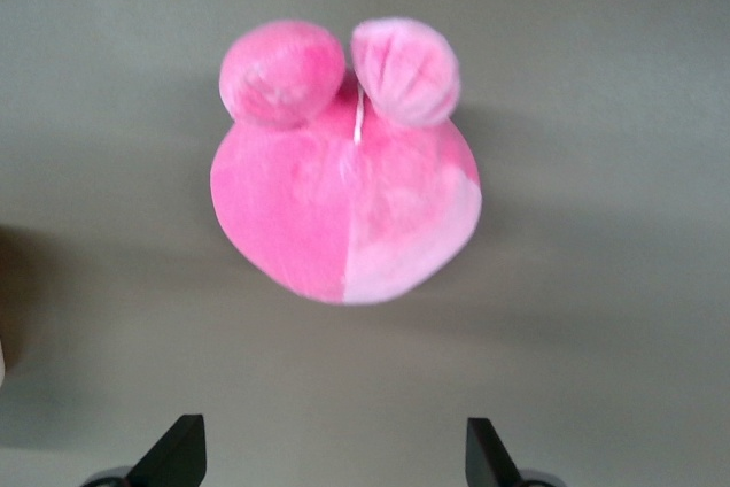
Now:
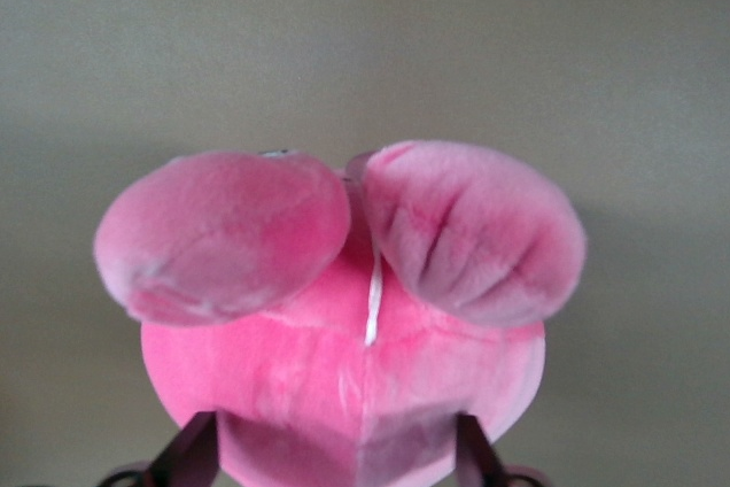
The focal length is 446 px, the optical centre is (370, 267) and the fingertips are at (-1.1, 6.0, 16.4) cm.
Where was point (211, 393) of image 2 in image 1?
[265, 196]
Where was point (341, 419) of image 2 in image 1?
[342, 188]
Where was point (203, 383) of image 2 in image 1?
[259, 188]
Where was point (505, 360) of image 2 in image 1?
[440, 173]
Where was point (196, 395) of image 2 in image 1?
[254, 202]
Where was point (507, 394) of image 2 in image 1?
[444, 200]
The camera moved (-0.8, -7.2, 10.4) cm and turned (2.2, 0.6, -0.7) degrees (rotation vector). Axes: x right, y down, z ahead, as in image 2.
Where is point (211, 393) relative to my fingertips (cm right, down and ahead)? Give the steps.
Same point in image 1: (265, 196)
Lens distortion: small
With the camera's turn undone = (265, 196) rotated by (-2.2, -0.6, 0.7) degrees = (261, 212)
Disparity in y = 212 − 393 = -181 px
Pixels from centre = 212 − 267 = -55 px
Depth = (focal length × move down − pixels from centre × move ahead) / disparity = (446 × (-7.2) − (-55) × 10.4) / (-181) = (-3211.2 − (-572)) / (-181) = -2639.2 / (-181) = 14.6 cm
Right of the camera = (x − centre x) × depth / focal length = (211 − 370) × 14.6 / 446 = -5.2 cm
Down from the camera = (y − centre y) × depth / focal length = (393 − 267) × 14.6 / 446 = 4.1 cm
From the fingertips = (right, down, depth) − fingertips = (-5.2, 4.1, 14.6) − (-1.1, 6.0, 16.4) = (-4.1, -1.9, -1.8) cm
Between the fingers? no
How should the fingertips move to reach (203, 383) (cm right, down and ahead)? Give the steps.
Same point in image 1: (259, 188)
Lens distortion: small
With the camera's turn undone = (259, 188) rotated by (-2.2, -0.6, 0.7) degrees = (256, 204)
Disparity in y = 204 − 383 = -179 px
Pixels from centre = 204 − 267 = -63 px
Depth = (focal length × move down − pixels from centre × move ahead) / disparity = (446 × (-7.2) − (-63) × 10.4) / (-179) = (-3211.2 − (-655.2)) / (-179) = -2556 / (-179) = 14.3 cm
Right of the camera = (x − centre x) × depth / focal length = (203 − 370) × 14.3 / 446 = -5.4 cm
Down from the camera = (y − centre y) × depth / focal length = (383 − 267) × 14.3 / 446 = 3.7 cm
From the fingertips = (right, down, depth) − fingertips = (-5.4, 3.7, 14.3) − (-1.1, 6.0, 16.4) = (-4.3, -2.3, -2.1) cm
Between the fingers? no
